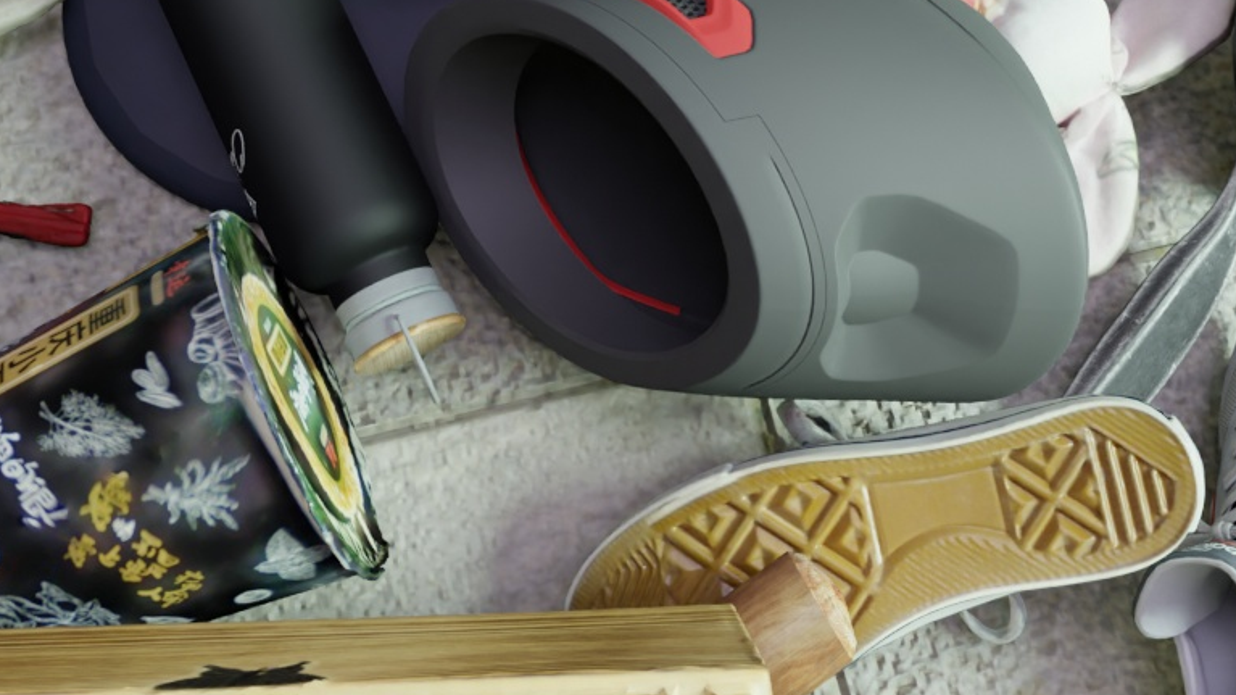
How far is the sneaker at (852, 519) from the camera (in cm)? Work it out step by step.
Edges: (565, 603), (1206, 482)
True span across the view ~ 24.8 cm
Apparent span = sqrt((1206 - 565)**2 + (603 - 482)**2) = 652 px
Focal length ~ 1480 px
Distance from the camera = focal length * true span / apparent span = 1480 * 24.8 / 652 = 56.3 cm
